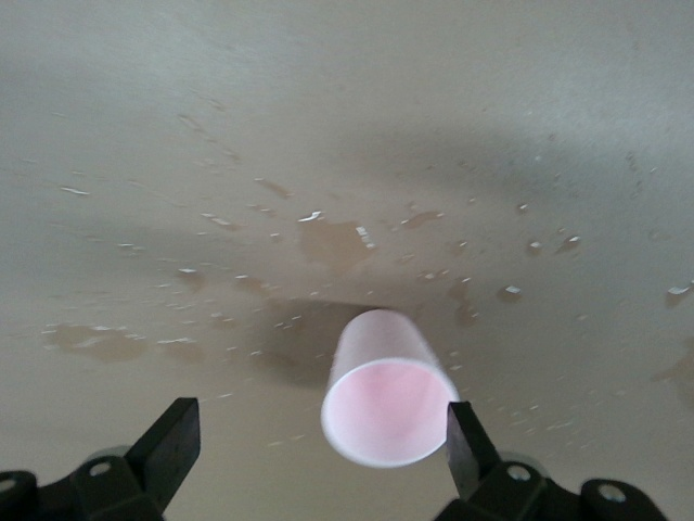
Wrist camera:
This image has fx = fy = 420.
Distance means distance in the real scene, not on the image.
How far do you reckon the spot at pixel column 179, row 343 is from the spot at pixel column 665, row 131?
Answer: A string stretched from the spot at pixel column 179, row 343 to the spot at pixel column 665, row 131 would measure 0.368 meters.
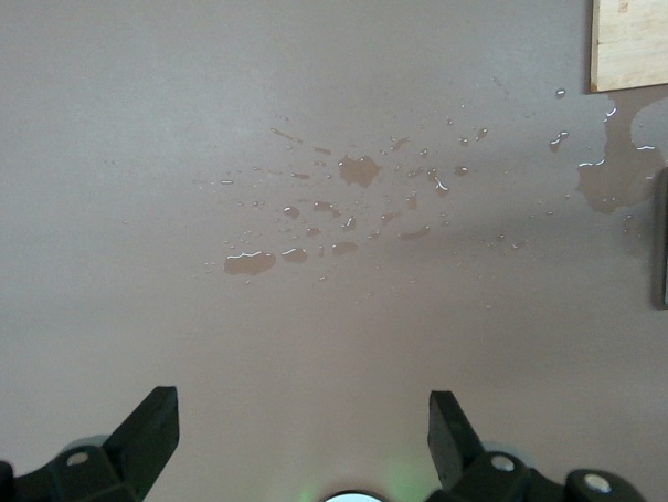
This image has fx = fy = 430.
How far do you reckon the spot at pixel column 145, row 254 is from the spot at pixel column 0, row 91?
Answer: A string stretched from the spot at pixel column 145, row 254 to the spot at pixel column 0, row 91 would measure 0.273 meters.
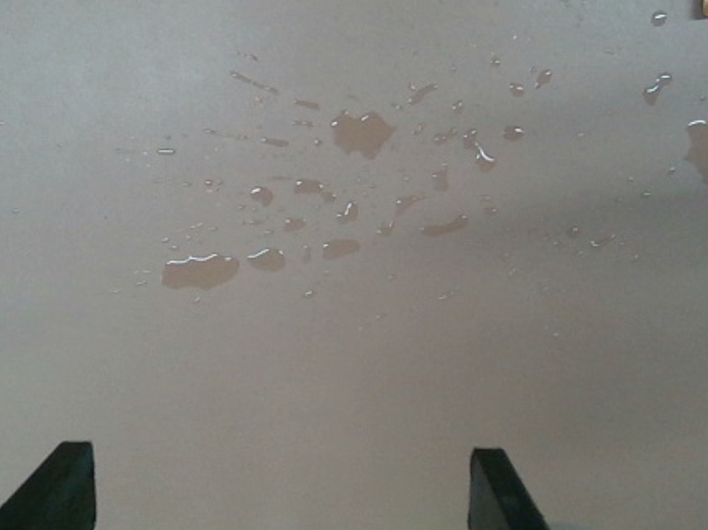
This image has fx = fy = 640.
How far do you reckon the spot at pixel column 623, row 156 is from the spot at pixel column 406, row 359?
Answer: A string stretched from the spot at pixel column 623, row 156 to the spot at pixel column 406, row 359 would measure 0.273 meters.
